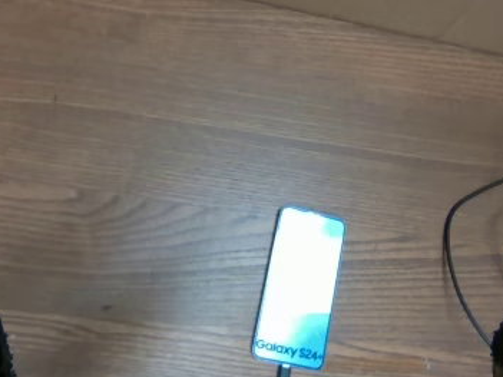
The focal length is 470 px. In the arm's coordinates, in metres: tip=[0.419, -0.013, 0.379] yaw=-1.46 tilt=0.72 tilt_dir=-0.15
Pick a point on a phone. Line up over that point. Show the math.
Phone: at (303, 270)
Where the gripper would land: (150, 301)
Offset right in the picture ≈ 0.156 m
Offset up in the picture ≈ 0.034 m
Picture right, in the arm's axes = (cos(yaw), sin(yaw)) = (cos(-1.46), sin(-1.46)) = (0.111, -0.994)
Picture up, in the arm's axes = (-sin(yaw), cos(yaw)) = (0.994, 0.111)
Move = offset right × picture right + offset up × picture up = 0.156 × (0.111, -0.994) + 0.034 × (0.994, 0.111) = (0.051, -0.151) m
Target = tip + move = (0.419, -0.013) + (0.051, -0.151) = (0.470, -0.164) m
Distance to move = √(0.051² + (-0.151)²) = 0.159 m
Lined up before the move (within 0.02 m)? 0.159 ≥ 0.02, so no
